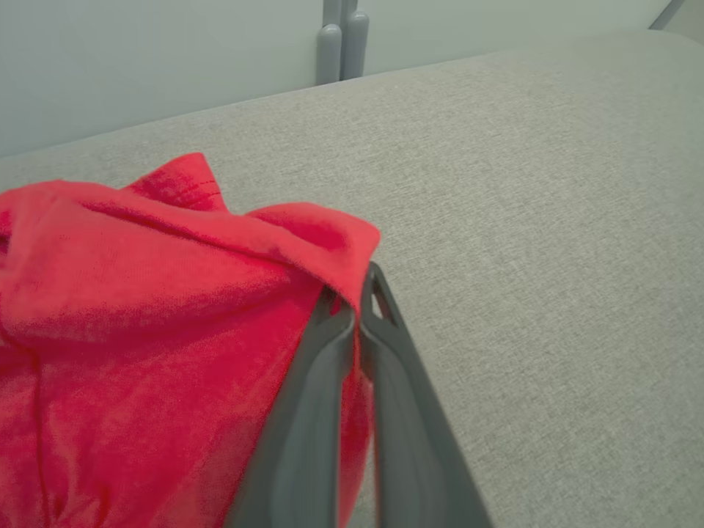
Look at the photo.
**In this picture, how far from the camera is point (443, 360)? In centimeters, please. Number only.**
19.8

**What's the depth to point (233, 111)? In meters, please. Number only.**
0.269

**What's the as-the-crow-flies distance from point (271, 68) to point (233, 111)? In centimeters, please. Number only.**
33.2

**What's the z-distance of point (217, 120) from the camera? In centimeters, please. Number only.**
26.0

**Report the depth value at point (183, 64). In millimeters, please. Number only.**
472

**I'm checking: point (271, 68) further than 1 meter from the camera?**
no

